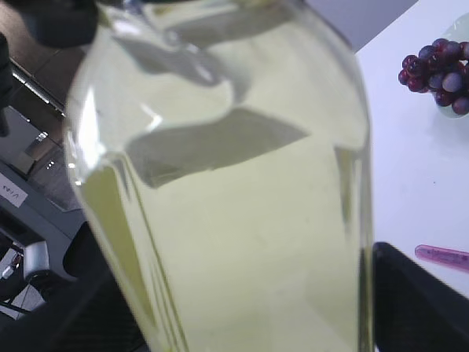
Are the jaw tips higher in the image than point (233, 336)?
yes
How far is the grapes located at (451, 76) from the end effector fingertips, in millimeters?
341
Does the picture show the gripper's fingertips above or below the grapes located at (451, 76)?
below
